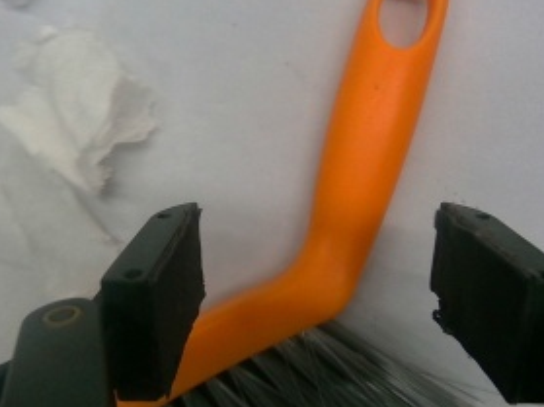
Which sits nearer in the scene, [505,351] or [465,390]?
[505,351]

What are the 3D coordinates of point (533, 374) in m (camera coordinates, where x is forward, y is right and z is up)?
(0.070, 0.044, -0.029)

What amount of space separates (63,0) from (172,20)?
3.7cm

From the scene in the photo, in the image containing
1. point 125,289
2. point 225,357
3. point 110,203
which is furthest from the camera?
point 110,203

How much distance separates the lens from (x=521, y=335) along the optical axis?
0.07 meters

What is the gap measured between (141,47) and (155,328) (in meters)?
0.10

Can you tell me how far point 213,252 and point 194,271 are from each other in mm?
46

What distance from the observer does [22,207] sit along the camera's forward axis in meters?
0.14

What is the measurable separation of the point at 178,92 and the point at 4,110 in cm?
5.8

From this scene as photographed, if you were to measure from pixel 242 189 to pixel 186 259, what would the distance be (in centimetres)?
5.3

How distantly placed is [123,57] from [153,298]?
100mm

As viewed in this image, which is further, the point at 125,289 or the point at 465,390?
the point at 465,390

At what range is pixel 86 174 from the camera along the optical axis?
5.26 inches

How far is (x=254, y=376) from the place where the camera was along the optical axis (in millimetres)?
122

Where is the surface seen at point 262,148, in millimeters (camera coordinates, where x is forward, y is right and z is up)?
(138, -3, 18)

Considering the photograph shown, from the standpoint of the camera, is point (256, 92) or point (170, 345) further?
point (256, 92)

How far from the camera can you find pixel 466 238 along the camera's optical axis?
8.6 cm

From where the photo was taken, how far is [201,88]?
0.14 m

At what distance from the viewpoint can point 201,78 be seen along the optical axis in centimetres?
13.9

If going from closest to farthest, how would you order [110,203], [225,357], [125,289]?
[125,289] → [225,357] → [110,203]

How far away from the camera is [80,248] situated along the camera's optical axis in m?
0.14

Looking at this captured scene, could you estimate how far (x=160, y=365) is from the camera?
7.1cm

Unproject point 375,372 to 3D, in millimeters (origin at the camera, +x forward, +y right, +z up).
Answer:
(124, 31, -50)
